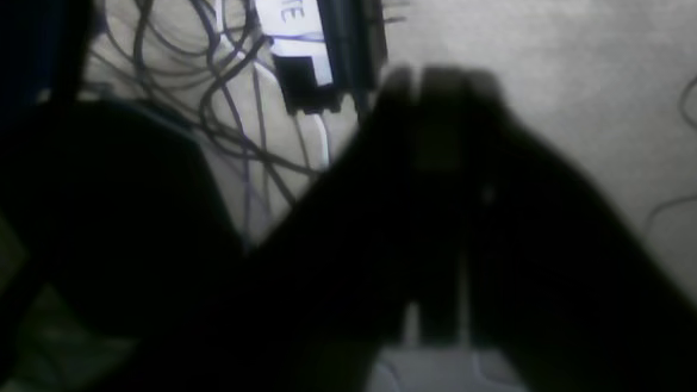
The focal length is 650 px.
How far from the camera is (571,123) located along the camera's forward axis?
71.3 centimetres

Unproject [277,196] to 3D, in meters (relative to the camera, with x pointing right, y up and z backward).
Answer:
(-0.088, 0.002, -0.875)

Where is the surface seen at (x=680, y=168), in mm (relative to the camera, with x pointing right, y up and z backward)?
(397, 32, -730)

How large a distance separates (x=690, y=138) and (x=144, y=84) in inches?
24.90

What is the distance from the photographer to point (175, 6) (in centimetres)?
70.9

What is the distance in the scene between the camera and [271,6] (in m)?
0.642

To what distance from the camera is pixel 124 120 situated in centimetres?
82.3

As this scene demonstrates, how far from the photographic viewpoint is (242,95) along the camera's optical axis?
77.7 centimetres

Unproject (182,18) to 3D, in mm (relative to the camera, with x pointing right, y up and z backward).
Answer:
(-172, 190, -717)

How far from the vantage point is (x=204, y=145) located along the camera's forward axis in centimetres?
83.2

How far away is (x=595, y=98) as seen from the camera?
2.256 ft

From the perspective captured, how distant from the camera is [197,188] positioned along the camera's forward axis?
88.1 centimetres

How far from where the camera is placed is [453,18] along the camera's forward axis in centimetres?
65.3

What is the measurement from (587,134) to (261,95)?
380mm

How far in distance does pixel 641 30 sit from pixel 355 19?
29.5 cm
